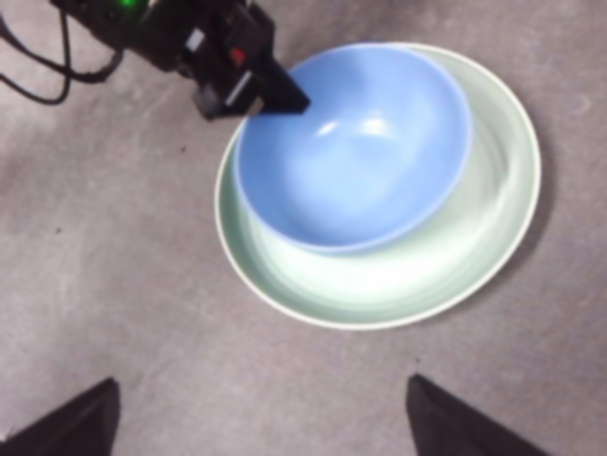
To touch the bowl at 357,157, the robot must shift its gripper 6 centimeters right, 2 centimeters up and 26 centimeters forward.
